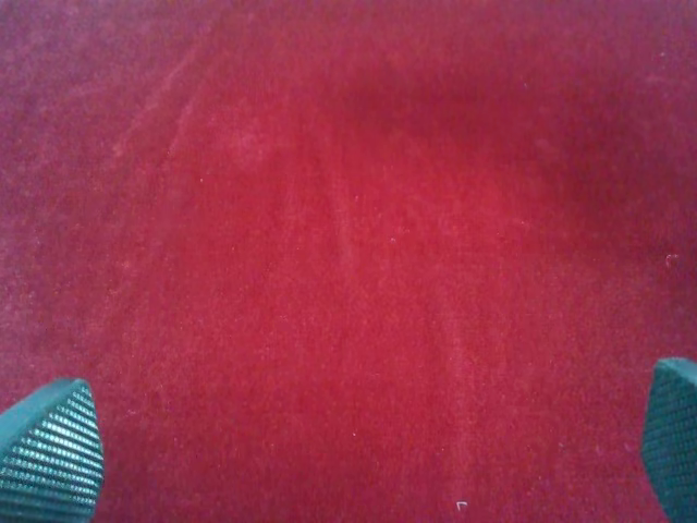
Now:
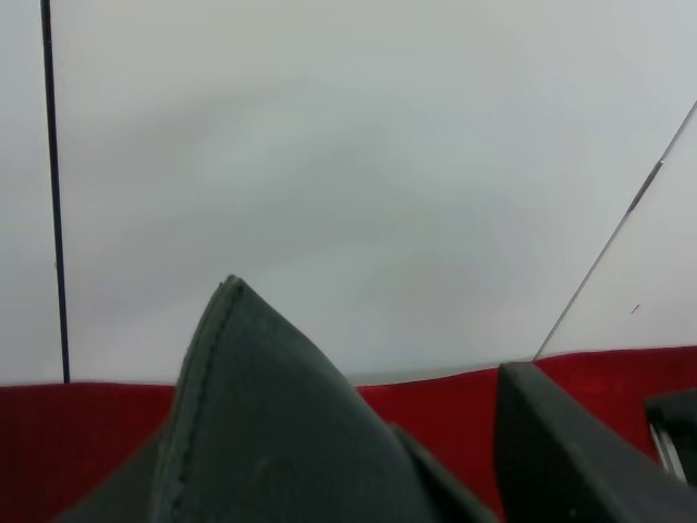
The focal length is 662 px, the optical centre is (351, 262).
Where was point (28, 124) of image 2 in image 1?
out of view
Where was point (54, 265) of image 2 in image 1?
out of view
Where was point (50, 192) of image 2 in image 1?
out of view
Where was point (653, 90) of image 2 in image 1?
out of view
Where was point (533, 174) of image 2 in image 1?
out of view
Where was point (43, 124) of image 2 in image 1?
out of view
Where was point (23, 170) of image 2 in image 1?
out of view
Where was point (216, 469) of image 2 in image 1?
on the gripper
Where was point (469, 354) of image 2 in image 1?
out of view
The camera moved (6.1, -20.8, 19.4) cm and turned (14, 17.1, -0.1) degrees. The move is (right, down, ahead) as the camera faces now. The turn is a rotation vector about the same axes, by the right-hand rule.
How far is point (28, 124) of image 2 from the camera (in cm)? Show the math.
In image 1: out of view, so can't triangulate
Estimated depth: about 32.1 cm
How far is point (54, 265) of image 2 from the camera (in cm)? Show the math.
In image 1: out of view, so can't triangulate
Estimated depth: about 38.6 cm
